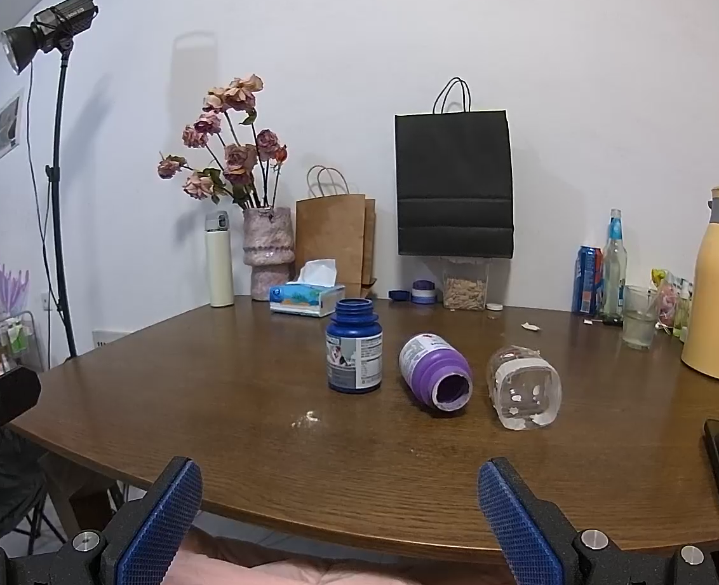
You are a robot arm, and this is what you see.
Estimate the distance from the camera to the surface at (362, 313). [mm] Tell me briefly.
It's roughly 414 millimetres from the lens.
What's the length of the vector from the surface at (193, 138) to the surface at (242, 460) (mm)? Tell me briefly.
Roughly 845 millimetres.
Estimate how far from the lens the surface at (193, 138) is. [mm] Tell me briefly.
867 millimetres, roughly.
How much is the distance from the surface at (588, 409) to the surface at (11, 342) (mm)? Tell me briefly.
The distance is about 2058 millimetres.
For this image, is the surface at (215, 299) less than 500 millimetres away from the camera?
no
